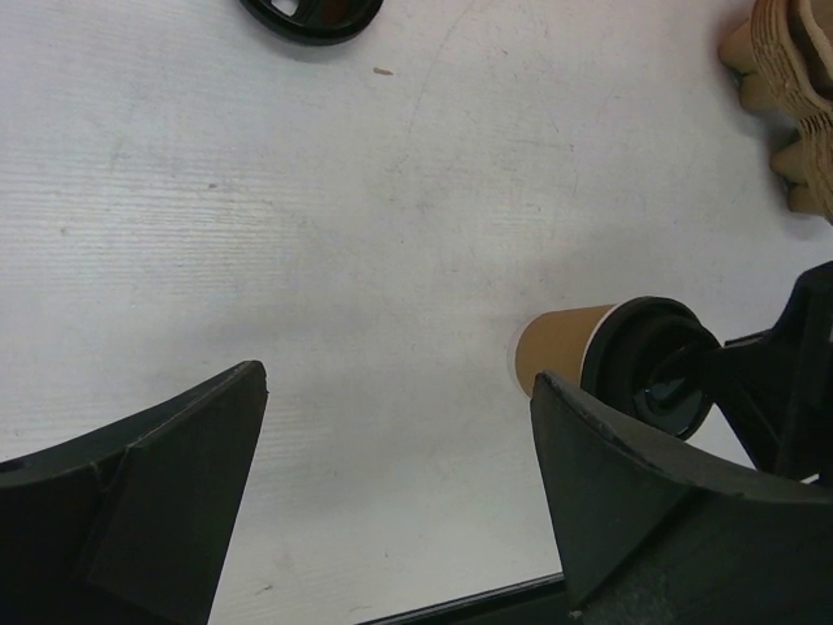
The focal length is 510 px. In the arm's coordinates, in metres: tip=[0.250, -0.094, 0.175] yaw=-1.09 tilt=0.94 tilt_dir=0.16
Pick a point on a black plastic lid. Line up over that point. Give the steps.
Black plastic lid: pixel (646, 350)
Where the gripper would land: (299, 342)
Gap right in the picture ≈ 0.153 m
Gap up in the picture ≈ 0.000 m
Picture right, in the arm's axes = (cos(yaw), sin(yaw)) = (cos(-1.09), sin(-1.09)) = (0.462, -0.887)
Picture up, in the arm's axes = (-sin(yaw), cos(yaw)) = (0.887, 0.462)
Move = gap right · picture right + gap up · picture up = 0.153 · (0.462, -0.887) + 0.000 · (0.887, 0.462) = (0.071, -0.136) m
New position = tip + move = (0.250, -0.094) + (0.071, -0.136) = (0.321, -0.230) m
Length of the move = √(0.071² + (-0.136)²) = 0.153 m
Already lined up (within 0.02 m)? 0.153 ≥ 0.02, so no
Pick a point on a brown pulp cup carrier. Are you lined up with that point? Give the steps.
Brown pulp cup carrier: pixel (782, 48)
Where the gripper would land: (299, 342)
Gap right in the picture ≈ 0.327 m
Gap up in the picture ≈ 0.207 m
Picture right, in the arm's axes = (cos(yaw), sin(yaw)) = (cos(-1.09), sin(-1.09)) = (0.462, -0.887)
Picture up, in the arm's axes = (-sin(yaw), cos(yaw)) = (0.887, 0.462)
Move = gap right · picture right + gap up · picture up = 0.327 · (0.462, -0.887) + 0.207 · (0.887, 0.462) = (0.335, -0.194) m
New position = tip + move = (0.250, -0.094) + (0.335, -0.194) = (0.585, -0.288) m
Length of the move = √(0.335² + (-0.194)²) = 0.387 m
Lined up (within 0.02 m)? 0.387 ≥ 0.02, so no
